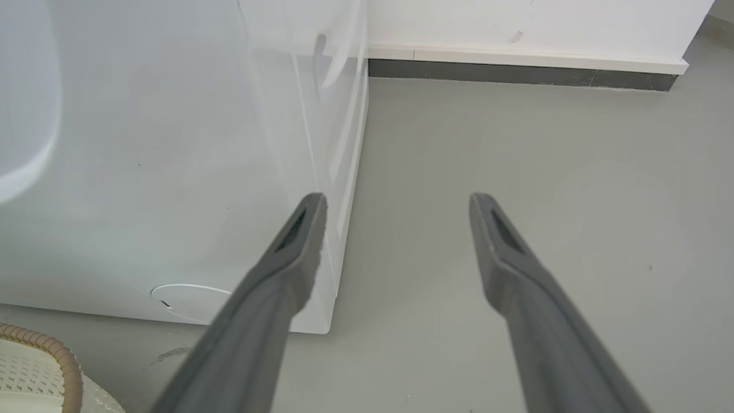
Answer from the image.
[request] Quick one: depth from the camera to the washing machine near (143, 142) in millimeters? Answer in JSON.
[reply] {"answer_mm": 201}
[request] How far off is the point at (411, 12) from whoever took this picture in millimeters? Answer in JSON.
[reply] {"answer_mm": 706}
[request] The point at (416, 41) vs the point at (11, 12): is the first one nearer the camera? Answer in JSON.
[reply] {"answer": false}
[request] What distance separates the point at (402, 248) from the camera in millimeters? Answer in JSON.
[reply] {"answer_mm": 530}
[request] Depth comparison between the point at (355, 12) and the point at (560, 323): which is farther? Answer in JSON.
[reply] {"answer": "point at (355, 12)"}
